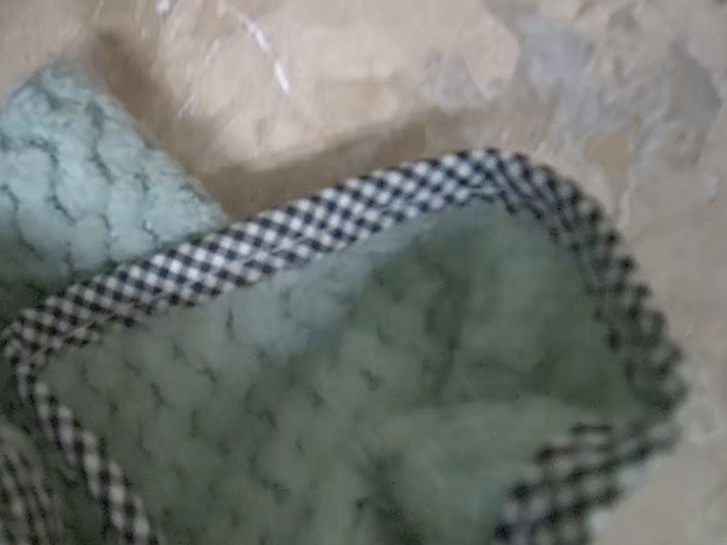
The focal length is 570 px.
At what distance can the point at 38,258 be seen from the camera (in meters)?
0.082

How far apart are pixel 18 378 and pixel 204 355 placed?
31mm

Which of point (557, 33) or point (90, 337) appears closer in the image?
point (90, 337)

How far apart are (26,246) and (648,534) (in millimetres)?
116

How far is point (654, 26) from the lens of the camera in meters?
0.122

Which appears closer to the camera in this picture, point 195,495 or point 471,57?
point 195,495

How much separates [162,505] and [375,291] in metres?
0.048

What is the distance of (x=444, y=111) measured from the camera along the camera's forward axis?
112 mm

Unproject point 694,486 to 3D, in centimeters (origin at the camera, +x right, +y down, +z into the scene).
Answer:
(5.4, 3.5, 11.8)

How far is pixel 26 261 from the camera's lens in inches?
3.21

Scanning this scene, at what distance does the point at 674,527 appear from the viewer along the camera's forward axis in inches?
4.59

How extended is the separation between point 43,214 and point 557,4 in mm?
98

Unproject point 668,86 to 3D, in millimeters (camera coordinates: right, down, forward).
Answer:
(51, -31, 122)

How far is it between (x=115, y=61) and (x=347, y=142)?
4.6 centimetres

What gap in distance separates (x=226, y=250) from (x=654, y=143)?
78 millimetres

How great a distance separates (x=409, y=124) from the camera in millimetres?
111

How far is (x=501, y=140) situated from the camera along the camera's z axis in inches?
4.50

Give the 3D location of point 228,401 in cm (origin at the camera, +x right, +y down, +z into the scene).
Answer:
(-2.2, 2.0, 9.2)

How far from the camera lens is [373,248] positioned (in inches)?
3.95

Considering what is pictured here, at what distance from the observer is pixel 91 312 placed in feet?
0.277

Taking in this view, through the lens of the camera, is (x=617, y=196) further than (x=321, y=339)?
Yes
